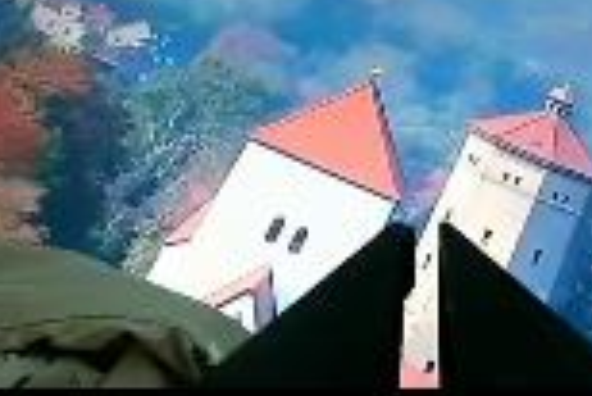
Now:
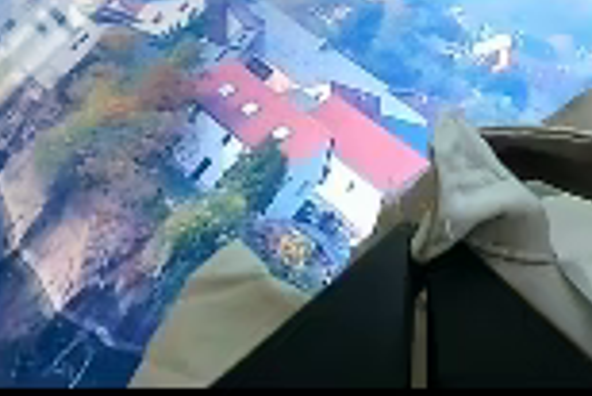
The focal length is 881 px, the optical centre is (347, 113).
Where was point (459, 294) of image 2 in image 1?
on the gripper
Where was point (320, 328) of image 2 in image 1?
on the gripper
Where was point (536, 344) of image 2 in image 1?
on the gripper
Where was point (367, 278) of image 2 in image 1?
on the gripper
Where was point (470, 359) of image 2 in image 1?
on the gripper
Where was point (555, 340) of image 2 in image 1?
on the gripper
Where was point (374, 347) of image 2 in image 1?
on the gripper
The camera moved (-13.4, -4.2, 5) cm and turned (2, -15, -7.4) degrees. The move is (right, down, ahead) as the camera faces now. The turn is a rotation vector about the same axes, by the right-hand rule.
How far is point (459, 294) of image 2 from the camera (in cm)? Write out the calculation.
In image 1: it moves with the camera, so can't triangulate
Estimated depth ≈ 13.1 cm
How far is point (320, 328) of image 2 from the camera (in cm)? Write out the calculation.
In image 1: it moves with the camera, so can't triangulate
Estimated depth ≈ 11.8 cm
